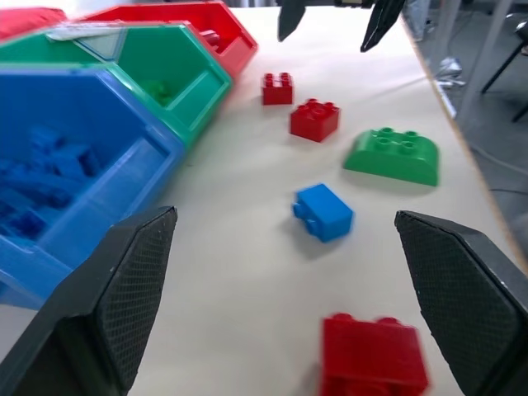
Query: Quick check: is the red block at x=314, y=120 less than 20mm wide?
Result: nope
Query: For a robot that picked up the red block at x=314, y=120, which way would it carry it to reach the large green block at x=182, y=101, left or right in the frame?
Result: left
